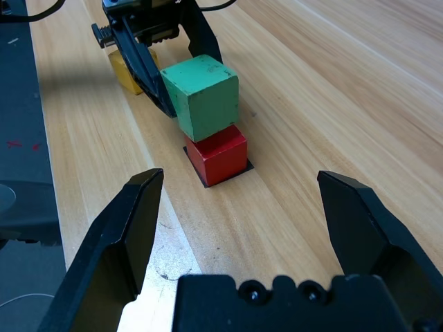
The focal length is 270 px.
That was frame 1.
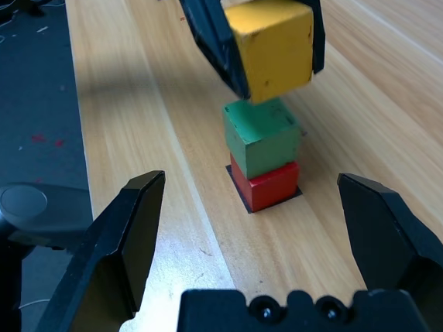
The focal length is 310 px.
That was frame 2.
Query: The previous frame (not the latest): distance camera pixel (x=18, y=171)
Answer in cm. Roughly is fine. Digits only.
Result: 117
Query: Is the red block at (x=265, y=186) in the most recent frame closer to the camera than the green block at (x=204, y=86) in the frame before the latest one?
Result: No
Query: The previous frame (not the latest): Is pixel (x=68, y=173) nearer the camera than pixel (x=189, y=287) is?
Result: No
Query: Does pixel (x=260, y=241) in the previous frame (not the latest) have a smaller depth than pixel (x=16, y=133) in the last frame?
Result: Yes
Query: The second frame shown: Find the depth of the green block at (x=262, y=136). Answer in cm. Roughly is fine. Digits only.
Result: 19
